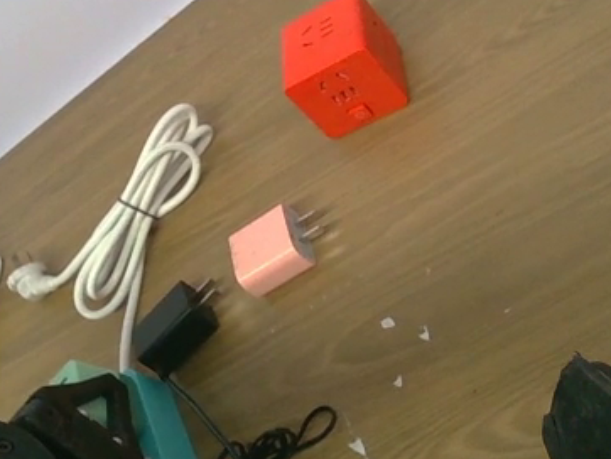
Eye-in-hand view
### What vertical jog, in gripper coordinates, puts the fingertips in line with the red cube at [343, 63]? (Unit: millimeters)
down 38

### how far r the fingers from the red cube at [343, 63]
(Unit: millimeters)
313

